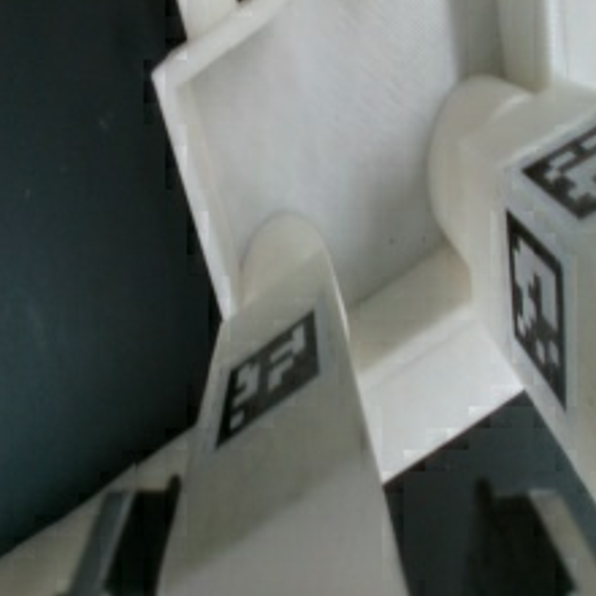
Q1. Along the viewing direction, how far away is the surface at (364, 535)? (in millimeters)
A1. 64 mm

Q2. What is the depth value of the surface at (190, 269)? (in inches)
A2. 5.7 in

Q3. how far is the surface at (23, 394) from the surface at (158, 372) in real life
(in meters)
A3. 0.045 m

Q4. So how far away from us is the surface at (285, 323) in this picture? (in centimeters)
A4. 9.6 cm

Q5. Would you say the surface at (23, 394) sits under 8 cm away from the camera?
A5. No

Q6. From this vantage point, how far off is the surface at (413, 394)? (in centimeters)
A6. 13.2 cm

